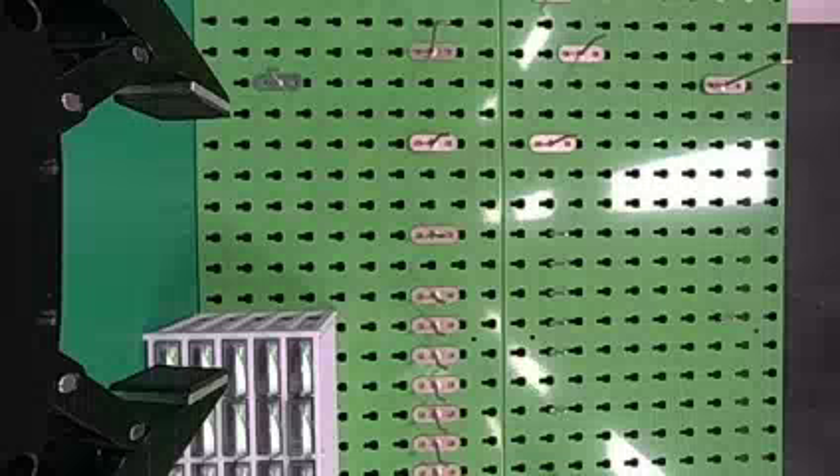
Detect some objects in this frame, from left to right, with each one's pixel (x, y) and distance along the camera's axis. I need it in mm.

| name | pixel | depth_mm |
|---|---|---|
| white drawer organizer | [276, 415] | 538 |
| green pegboard | [537, 240] | 705 |

